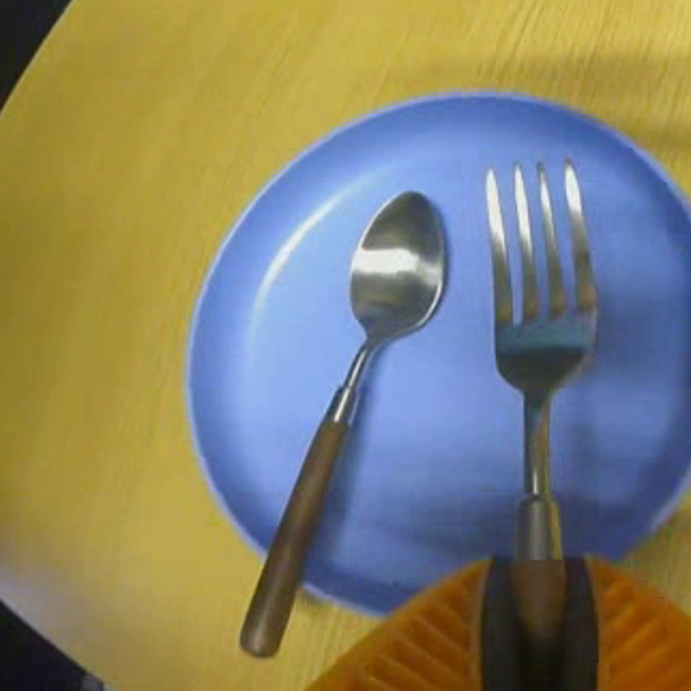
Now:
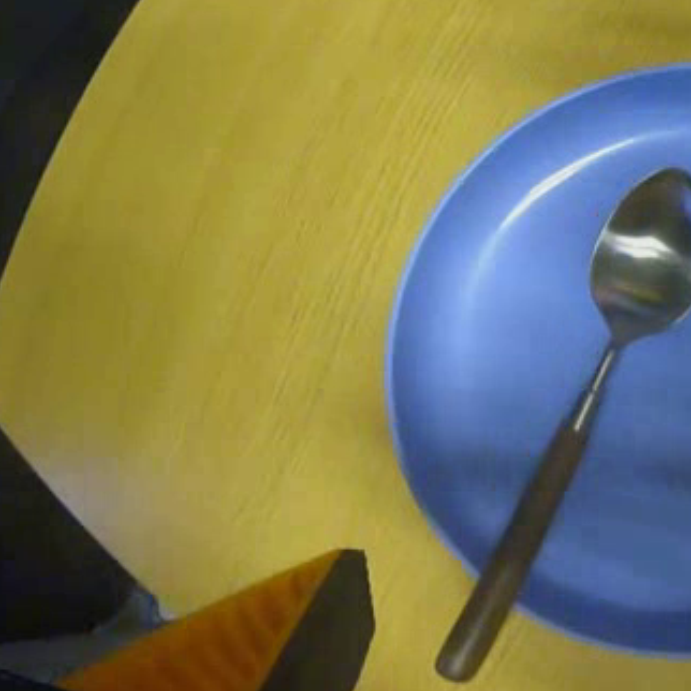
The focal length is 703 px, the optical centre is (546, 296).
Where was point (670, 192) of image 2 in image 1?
[409, 211]
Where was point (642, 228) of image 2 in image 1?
[389, 245]
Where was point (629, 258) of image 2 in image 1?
[378, 273]
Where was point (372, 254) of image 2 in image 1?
[185, 302]
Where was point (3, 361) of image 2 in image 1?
out of view
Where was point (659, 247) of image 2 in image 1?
[405, 259]
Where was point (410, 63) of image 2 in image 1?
[214, 135]
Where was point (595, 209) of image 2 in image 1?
[351, 235]
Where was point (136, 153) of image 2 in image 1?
[4, 238]
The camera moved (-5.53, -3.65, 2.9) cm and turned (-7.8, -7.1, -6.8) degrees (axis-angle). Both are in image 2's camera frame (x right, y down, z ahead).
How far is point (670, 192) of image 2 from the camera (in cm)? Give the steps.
Same point in image 1: (409, 211)
Lens distortion: too large to triangulate
Depth ≈ 23.5 cm
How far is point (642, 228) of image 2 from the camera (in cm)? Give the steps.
Same point in image 1: (389, 245)
Lens distortion: too large to triangulate
Depth ≈ 23.5 cm
